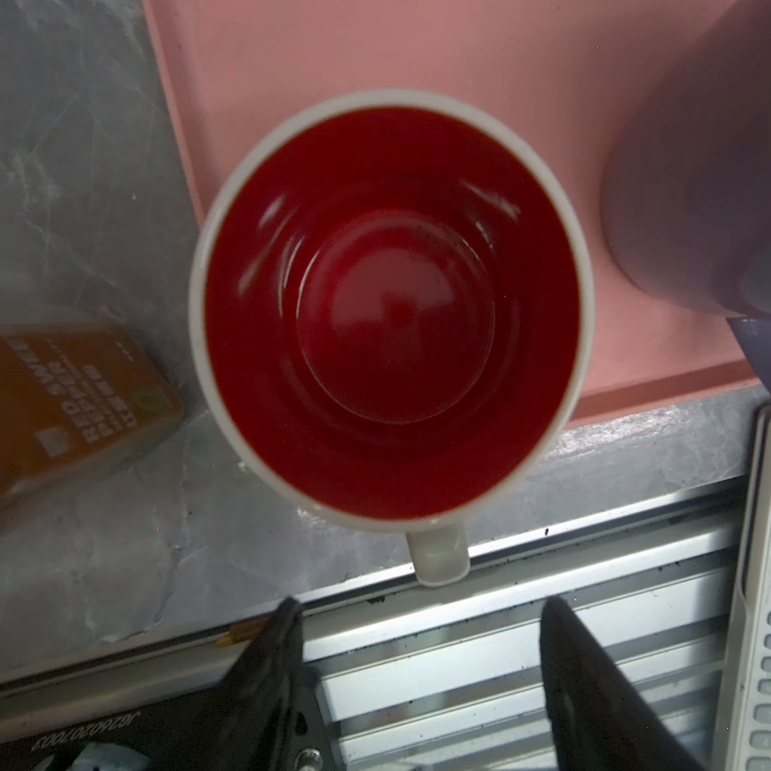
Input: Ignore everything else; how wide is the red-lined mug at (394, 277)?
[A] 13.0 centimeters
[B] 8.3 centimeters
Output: [B]
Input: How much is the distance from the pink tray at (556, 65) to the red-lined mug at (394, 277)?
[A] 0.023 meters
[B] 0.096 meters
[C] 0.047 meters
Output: [B]
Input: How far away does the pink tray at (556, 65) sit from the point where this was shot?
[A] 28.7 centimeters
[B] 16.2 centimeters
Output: [B]
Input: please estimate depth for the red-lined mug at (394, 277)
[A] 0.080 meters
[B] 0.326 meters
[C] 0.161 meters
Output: [C]
